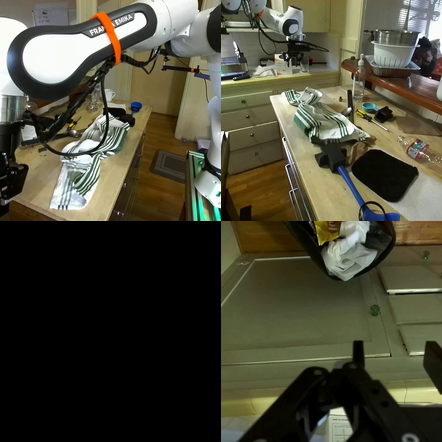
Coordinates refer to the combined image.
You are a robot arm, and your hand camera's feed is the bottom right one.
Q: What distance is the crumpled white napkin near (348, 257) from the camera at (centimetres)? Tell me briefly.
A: The z-distance from the camera to the crumpled white napkin near (348, 257) is 58.4 cm.
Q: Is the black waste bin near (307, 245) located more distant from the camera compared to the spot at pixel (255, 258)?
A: Nope
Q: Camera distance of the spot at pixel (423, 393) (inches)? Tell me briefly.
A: From the viewpoint of this photo, the spot at pixel (423, 393) is 16.9 in away.
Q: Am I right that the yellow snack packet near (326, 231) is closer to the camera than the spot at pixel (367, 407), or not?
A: Nope
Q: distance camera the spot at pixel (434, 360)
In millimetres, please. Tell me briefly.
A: Measured from the camera, the spot at pixel (434, 360) is 143 mm away.
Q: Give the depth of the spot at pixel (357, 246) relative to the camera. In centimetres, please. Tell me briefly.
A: The z-distance from the camera to the spot at pixel (357, 246) is 57.2 cm.
